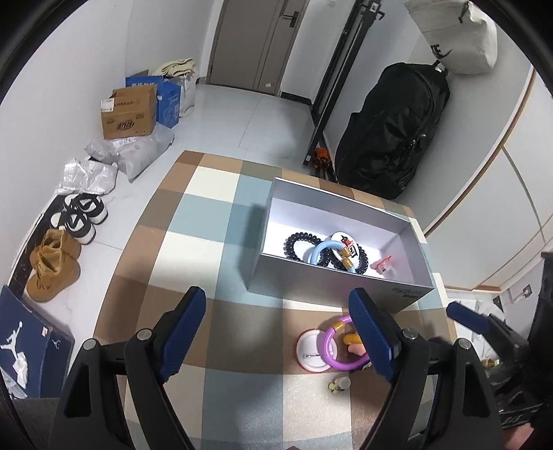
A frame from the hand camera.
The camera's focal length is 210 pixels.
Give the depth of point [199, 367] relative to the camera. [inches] 5.4in
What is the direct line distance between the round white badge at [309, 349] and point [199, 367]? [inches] 3.7in
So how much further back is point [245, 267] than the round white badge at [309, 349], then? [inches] 1.6in
